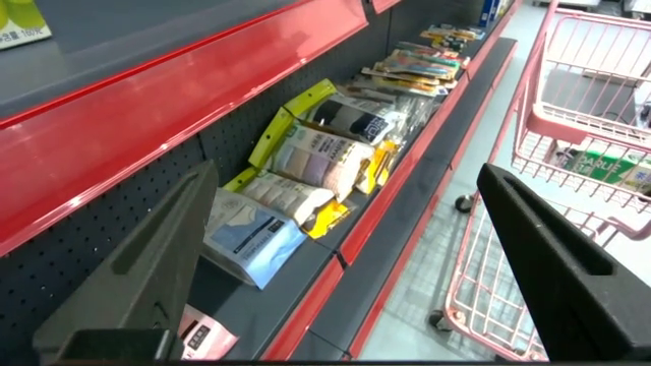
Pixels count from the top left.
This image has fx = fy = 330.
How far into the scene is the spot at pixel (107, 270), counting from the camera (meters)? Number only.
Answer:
0.078
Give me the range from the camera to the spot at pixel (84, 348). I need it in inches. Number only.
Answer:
2.4
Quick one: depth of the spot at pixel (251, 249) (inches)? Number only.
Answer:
20.6
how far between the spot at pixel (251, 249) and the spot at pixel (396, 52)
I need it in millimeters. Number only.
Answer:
934
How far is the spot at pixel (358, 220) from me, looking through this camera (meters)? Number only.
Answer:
0.635
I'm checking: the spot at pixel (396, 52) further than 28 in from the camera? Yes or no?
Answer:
Yes
